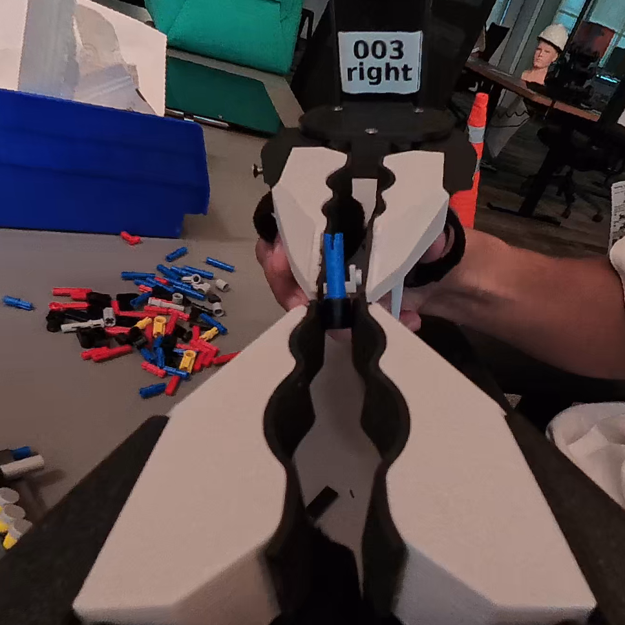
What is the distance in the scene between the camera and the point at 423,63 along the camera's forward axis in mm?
261

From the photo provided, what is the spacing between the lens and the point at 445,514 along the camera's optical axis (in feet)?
0.239

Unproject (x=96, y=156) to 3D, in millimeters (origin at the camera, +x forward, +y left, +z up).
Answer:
(406, 155, 108)

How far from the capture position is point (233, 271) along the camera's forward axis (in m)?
0.449

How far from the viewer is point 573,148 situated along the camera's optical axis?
353.4cm

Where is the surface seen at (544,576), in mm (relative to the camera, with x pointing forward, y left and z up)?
(63, -30, -35)

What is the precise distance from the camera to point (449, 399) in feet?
0.320

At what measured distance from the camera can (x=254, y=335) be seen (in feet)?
1.254

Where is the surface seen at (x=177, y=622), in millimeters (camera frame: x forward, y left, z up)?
(60, 16, -38)

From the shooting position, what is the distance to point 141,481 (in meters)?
0.081

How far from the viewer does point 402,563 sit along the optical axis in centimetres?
6.6

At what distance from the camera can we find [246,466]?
3.29 inches
